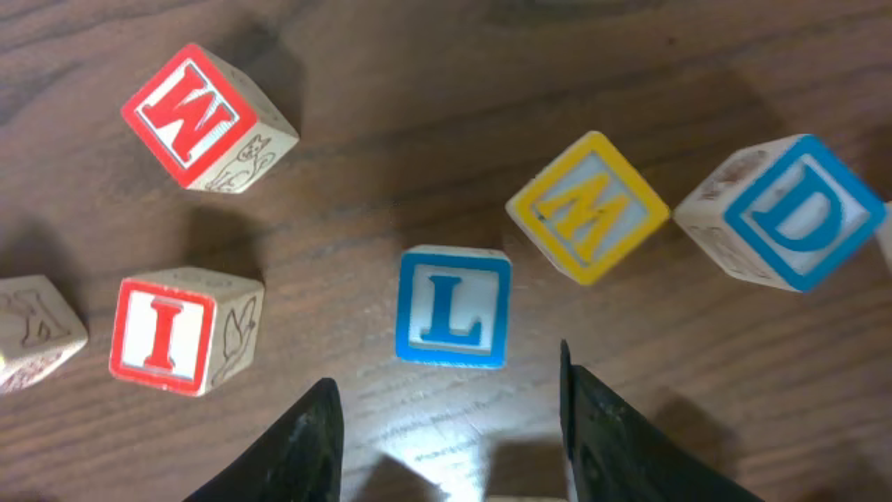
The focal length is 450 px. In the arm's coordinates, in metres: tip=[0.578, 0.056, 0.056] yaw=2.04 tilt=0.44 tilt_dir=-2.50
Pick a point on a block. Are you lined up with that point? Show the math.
Block: at (200, 113)
Where the gripper would land: (449, 378)
Error right in the image ≈ -0.071 m
Error up in the image ≈ 0.073 m
Image right, in the arm's axes = (cos(yaw), sin(yaw)) = (cos(2.04), sin(2.04)) = (-0.452, 0.892)
Image up, in the arm's axes = (-sin(yaw), cos(yaw)) = (-0.892, -0.452)
Move = error right · image right + error up · image up = -0.071 · (-0.452, 0.892) + 0.073 · (-0.892, -0.452) = (-0.033, -0.096) m
New position = tip + move = (0.578, 0.056) + (-0.033, -0.096) = (0.545, -0.040) m
Length of the move = √((-0.033)² + (-0.096)²) = 0.102 m
Lined up (within 0.02 m)? 0.102 ≥ 0.02, so no
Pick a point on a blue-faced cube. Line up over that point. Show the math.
Blue-faced cube: at (453, 278)
Where the gripper would land: (449, 378)
Error right in the image ≈ 0.001 m
Error up in the image ≈ 0.027 m
Image right, in the arm's axes = (cos(yaw), sin(yaw)) = (cos(2.04), sin(2.04)) = (-0.452, 0.892)
Image up, in the arm's axes = (-sin(yaw), cos(yaw)) = (-0.892, -0.452)
Move = error right · image right + error up · image up = 0.001 · (-0.452, 0.892) + 0.027 · (-0.892, -0.452) = (-0.025, -0.011) m
New position = tip + move = (0.578, 0.056) + (-0.025, -0.011) = (0.553, 0.045) m
Length of the move = √((-0.025)² + (-0.011)²) = 0.027 m
Lined up already (within 0.02 m)? 0.027 ≥ 0.02, so no
